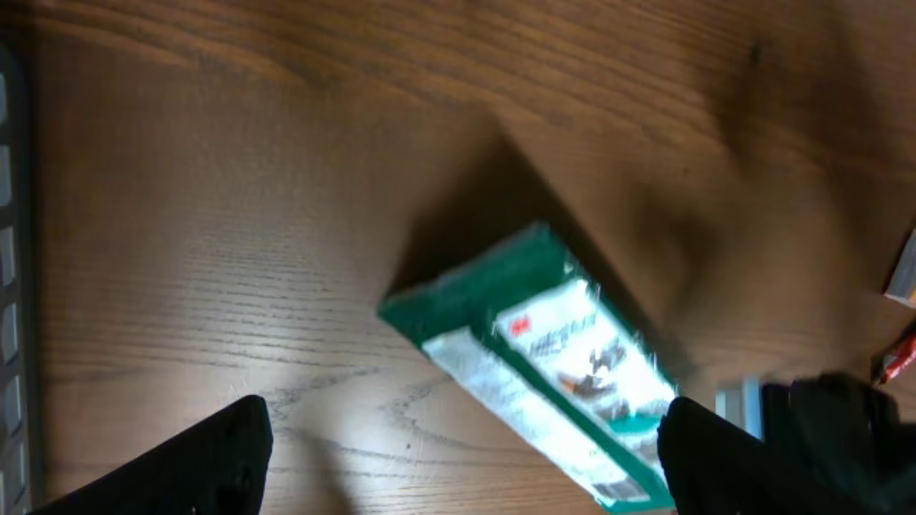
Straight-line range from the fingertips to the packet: 8 inches.
